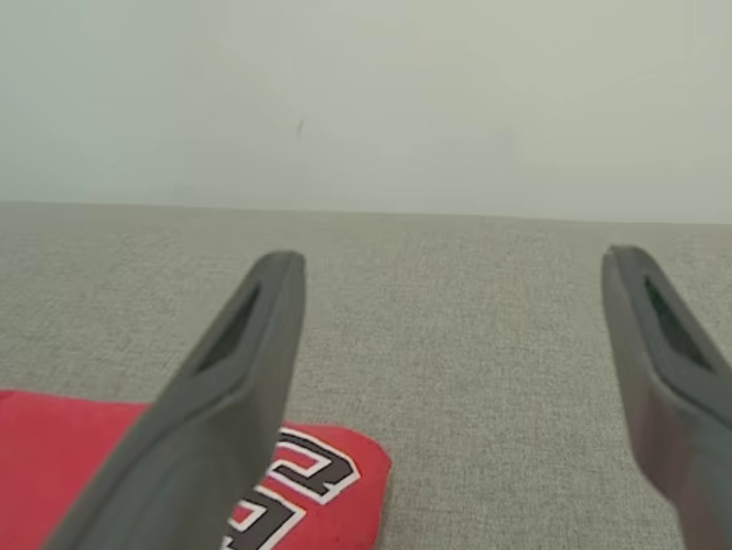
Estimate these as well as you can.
- what is the distance from camera to point column 437, row 541 minus the distance to point column 716, row 511
Answer in a sentence.
- The distance from the camera to point column 437, row 541 exceeds that to point column 716, row 511 by 7.3 inches.
- Distance of point column 306, row 69 from camera < 41 inches?
- Yep
- Now find how far point column 635, row 0 is from point column 306, row 69. Answer in a sentence.
- Point column 306, row 69 and point column 635, row 0 are 10.8 inches apart.
- Is point column 387, row 226 more than 40 inches from where the picture was taken?
- Nope
- Is point column 604, row 495 farther from the camera than point column 635, row 0, or is it the other way around? Answer in a sentence.
- From the camera's viewpoint, the farther of point column 604, row 495 and point column 635, row 0 is point column 635, row 0.
- please estimate depth for point column 434, row 195
Answer in a sentence.
- From the viewpoint of this photo, point column 434, row 195 is 26.4 inches away.
- In the actual world, point column 604, row 495 is how far from point column 437, row 541? Answer in a sentence.
- Taking depth into account, point column 604, row 495 and point column 437, row 541 are 2.5 inches apart.
